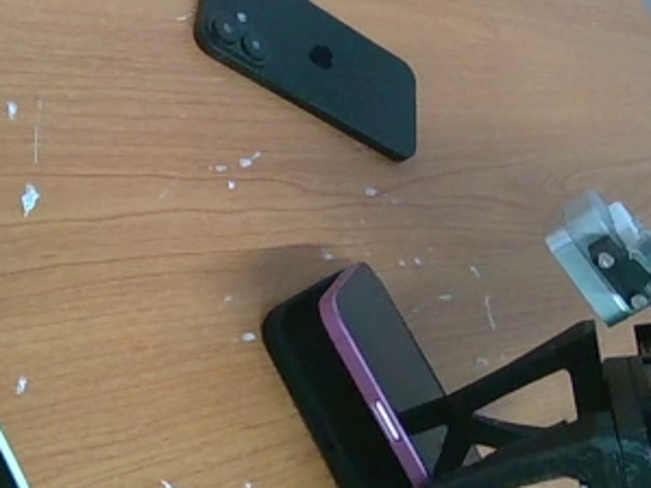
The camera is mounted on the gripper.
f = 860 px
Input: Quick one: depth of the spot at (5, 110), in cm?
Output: Looks like 32.4 cm.
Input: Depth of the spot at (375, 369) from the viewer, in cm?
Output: Looks like 34.3 cm.
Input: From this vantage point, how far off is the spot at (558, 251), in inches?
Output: The depth is 12.5 in.
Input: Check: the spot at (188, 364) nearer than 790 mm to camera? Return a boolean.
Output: true
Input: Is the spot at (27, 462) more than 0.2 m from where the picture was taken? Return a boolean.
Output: true
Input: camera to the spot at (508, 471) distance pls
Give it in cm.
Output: That's 31.1 cm.
